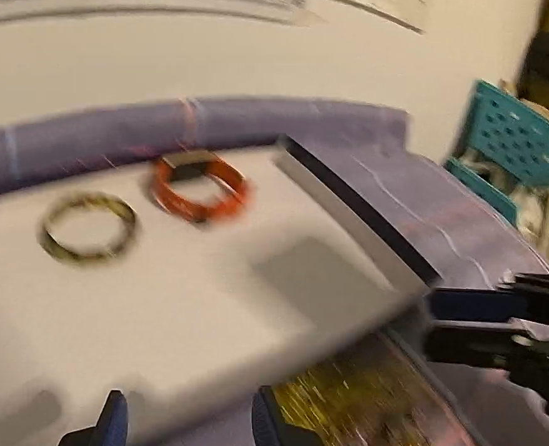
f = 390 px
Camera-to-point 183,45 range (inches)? 13
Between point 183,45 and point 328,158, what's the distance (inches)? 8
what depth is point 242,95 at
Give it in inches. 16
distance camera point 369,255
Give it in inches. 12
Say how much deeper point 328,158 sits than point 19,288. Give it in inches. 10
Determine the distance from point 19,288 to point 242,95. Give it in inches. 12
